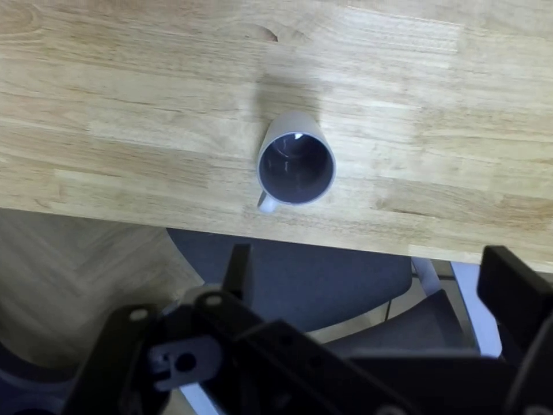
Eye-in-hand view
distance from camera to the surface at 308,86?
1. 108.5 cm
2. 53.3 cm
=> 2. 53.3 cm
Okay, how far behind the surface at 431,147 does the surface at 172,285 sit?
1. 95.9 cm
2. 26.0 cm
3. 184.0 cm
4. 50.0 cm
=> 1. 95.9 cm
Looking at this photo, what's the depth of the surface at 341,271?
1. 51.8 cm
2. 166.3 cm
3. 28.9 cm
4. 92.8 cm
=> 4. 92.8 cm
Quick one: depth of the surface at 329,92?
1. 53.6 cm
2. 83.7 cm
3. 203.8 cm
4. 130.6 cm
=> 1. 53.6 cm
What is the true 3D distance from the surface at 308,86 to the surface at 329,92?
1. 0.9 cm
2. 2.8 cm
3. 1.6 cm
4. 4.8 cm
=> 2. 2.8 cm
